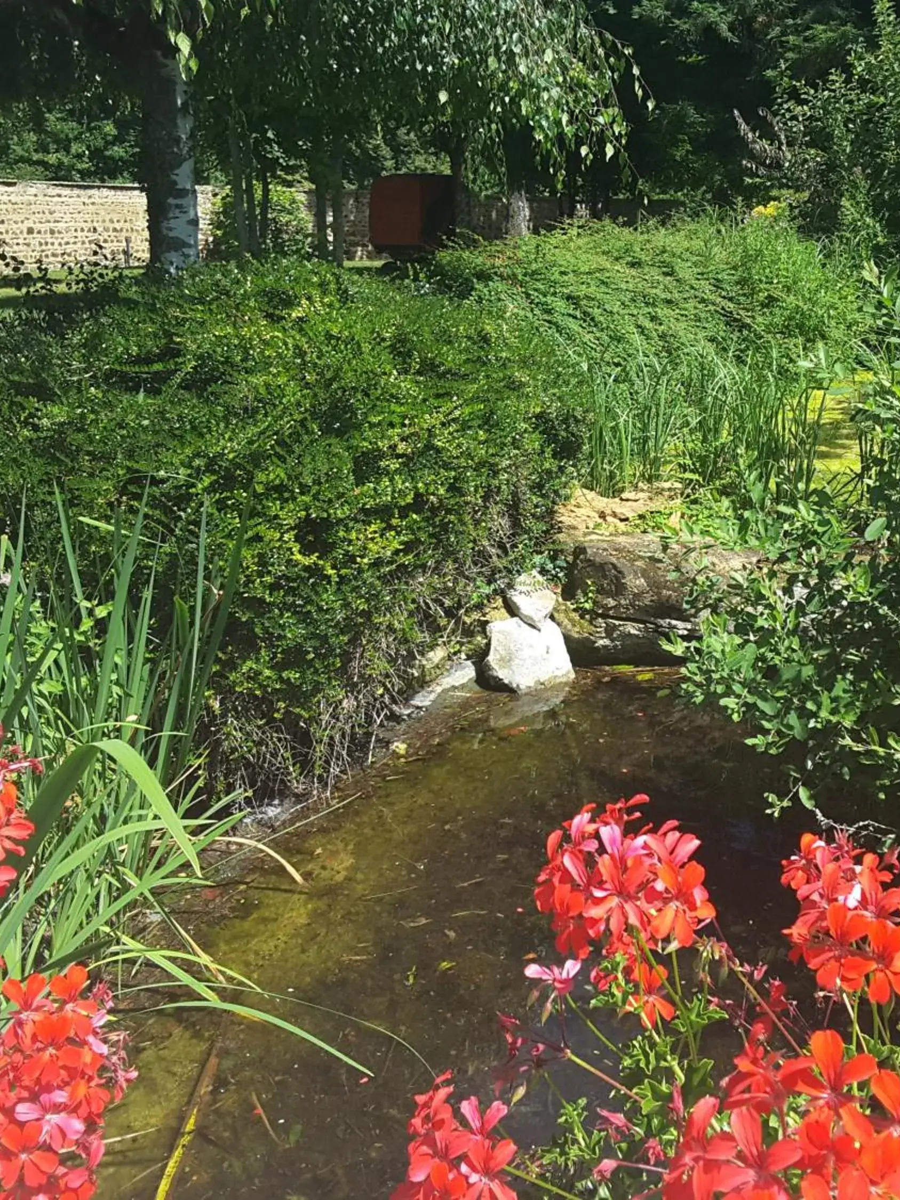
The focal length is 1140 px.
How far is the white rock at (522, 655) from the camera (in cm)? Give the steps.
Opposite edges: (481, 668), (573, 668)
Physical size ≈ 36.7 cm
Size in pixels = 573 - 481 = 92 px
Distance from the camera = focal length · physical size / size in pixels = 1140 · 36.7 / 92 = 454.8 cm
